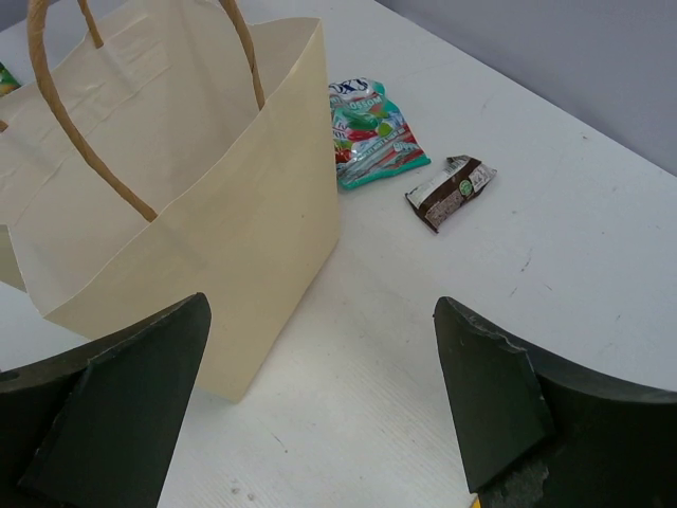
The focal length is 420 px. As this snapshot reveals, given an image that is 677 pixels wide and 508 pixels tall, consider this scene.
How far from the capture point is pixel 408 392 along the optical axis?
40.7 cm

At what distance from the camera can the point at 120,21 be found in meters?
0.265

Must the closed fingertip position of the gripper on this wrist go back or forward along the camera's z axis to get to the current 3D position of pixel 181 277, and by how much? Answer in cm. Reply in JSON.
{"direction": "forward", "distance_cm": 7.7}

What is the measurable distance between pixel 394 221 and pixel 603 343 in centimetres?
25.4

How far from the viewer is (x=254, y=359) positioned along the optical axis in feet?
1.261

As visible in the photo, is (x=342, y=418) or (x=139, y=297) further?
(x=342, y=418)

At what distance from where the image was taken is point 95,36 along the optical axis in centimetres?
26.3

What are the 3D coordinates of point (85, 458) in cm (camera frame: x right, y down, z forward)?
(-4.8, 3.8, 7.8)

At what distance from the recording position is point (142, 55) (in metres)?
0.289

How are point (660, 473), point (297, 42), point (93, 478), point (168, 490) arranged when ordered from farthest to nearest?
1. point (168, 490)
2. point (297, 42)
3. point (93, 478)
4. point (660, 473)

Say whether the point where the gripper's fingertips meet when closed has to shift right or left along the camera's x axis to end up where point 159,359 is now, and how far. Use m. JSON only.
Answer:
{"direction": "left", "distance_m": 0.041}

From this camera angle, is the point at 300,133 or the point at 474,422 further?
the point at 300,133

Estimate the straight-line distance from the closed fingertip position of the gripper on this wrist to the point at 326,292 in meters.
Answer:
0.304

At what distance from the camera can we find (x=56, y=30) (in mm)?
646

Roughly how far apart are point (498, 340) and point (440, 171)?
1.457ft

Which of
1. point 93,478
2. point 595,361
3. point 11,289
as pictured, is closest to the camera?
point 93,478

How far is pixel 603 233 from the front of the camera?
47.6 cm

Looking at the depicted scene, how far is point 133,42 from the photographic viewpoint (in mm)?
280

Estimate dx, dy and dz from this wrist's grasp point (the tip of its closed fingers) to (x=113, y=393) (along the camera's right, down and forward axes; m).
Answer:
(-0.042, 0.012, -0.062)

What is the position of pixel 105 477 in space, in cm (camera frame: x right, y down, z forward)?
(-4.8, 4.5, 8.5)

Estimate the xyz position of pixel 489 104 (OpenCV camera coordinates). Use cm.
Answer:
(20.5, -21.2, 56.1)

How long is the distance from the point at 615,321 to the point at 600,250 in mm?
83

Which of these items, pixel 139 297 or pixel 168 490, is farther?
pixel 168 490

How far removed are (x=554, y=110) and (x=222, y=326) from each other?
0.516 meters

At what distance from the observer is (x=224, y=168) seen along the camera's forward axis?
0.212m

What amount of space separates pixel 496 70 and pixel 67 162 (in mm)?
558

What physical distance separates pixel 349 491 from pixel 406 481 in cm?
5.3
